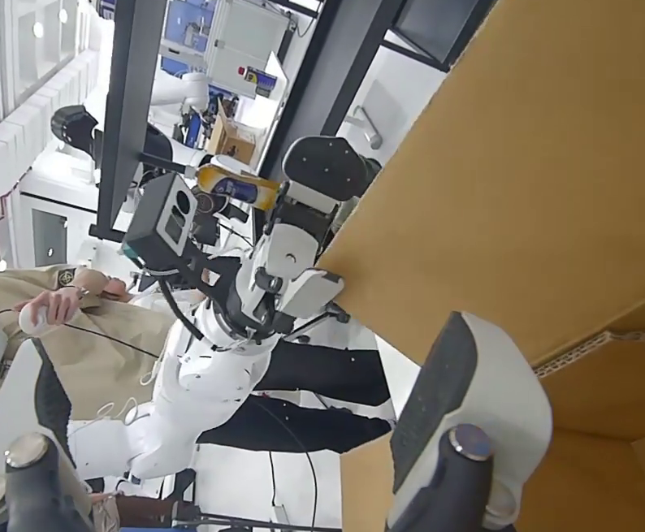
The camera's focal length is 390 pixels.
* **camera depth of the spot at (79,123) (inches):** 57
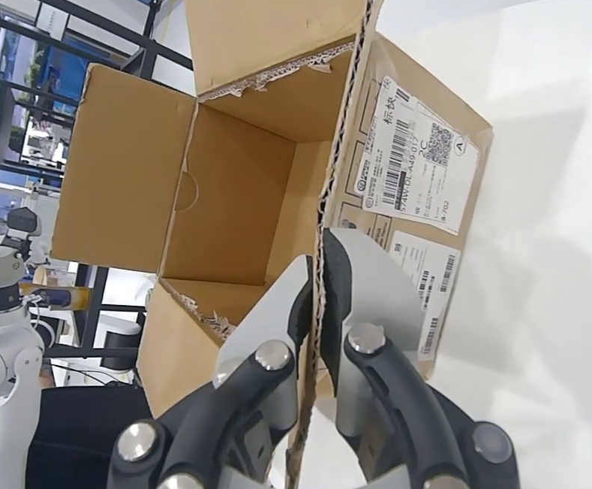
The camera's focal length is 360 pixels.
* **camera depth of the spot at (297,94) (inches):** 13
